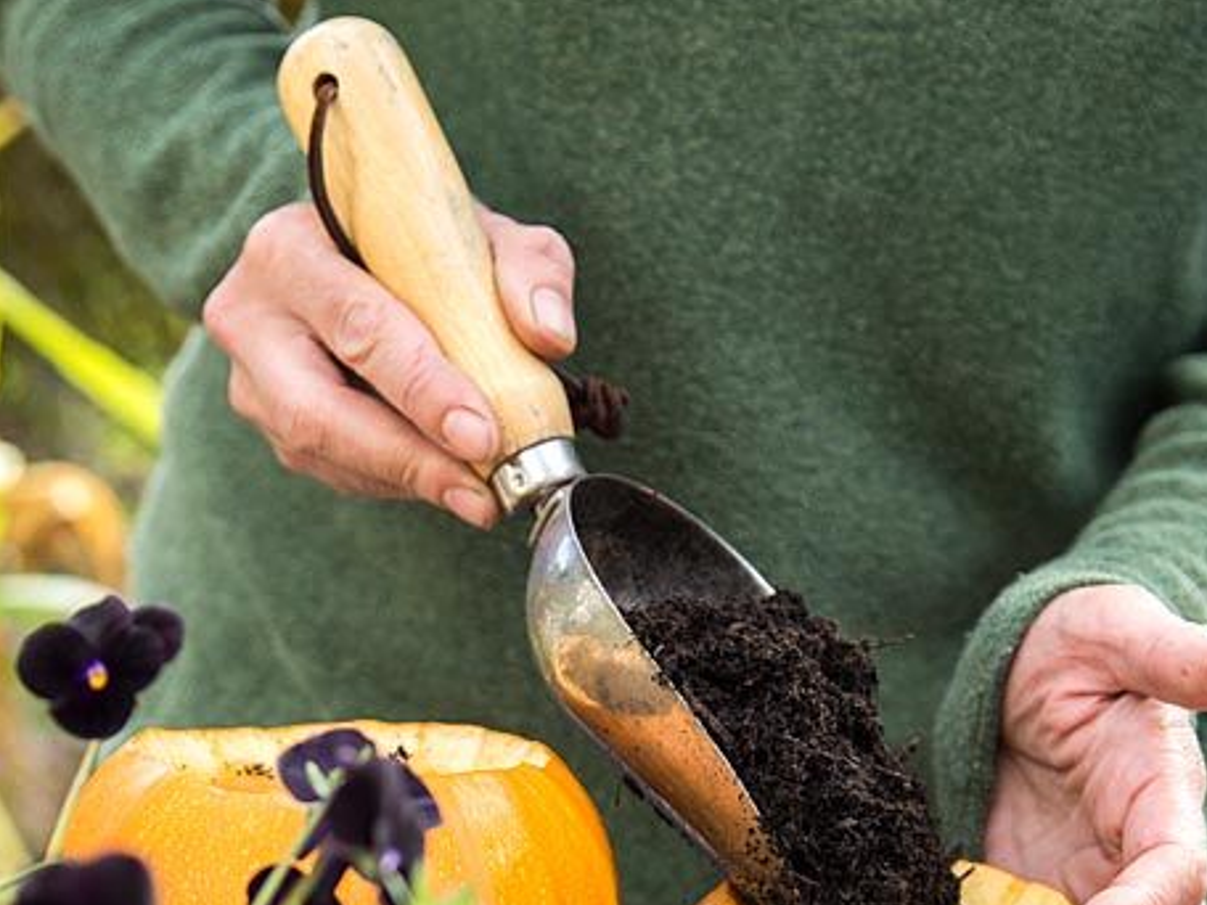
What size is the metal trowel scoop along its longest edge? Tell me briefly.
Answer: I'd say 30.8 cm.
Give the depth of the metal trowel scoop relative to the camera. Tell me briefly.
Answer: The metal trowel scoop sits about 116.3 cm away.
